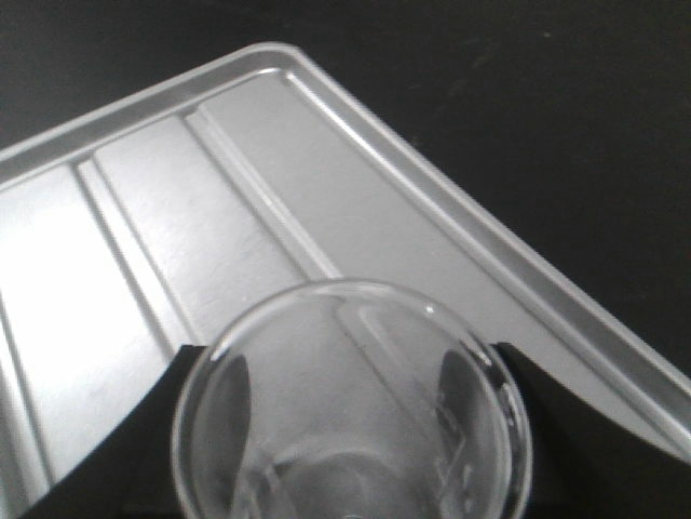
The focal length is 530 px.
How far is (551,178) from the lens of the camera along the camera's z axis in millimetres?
207

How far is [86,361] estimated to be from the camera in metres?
0.169

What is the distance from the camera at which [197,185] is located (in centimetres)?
21.7

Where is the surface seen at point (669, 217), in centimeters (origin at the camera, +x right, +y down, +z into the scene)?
(11.5, -0.8, 19.1)

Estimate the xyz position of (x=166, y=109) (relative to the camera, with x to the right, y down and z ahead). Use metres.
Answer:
(-0.079, -0.058, 0.238)

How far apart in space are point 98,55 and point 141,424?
23.0 centimetres

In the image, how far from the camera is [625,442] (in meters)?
0.074

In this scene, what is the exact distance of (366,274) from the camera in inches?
7.19

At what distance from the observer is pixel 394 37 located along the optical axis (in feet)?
0.887

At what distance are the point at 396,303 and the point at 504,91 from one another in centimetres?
16.4

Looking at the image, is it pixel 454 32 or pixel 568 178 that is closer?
pixel 568 178

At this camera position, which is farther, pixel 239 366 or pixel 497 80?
pixel 497 80

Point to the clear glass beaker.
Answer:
(351,411)

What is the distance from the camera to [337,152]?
0.728 ft

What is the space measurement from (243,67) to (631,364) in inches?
7.70

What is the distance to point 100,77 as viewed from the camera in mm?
253

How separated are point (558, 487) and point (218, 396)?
57 mm

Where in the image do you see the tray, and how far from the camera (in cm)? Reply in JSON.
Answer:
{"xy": [216, 216], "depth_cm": 20.6}
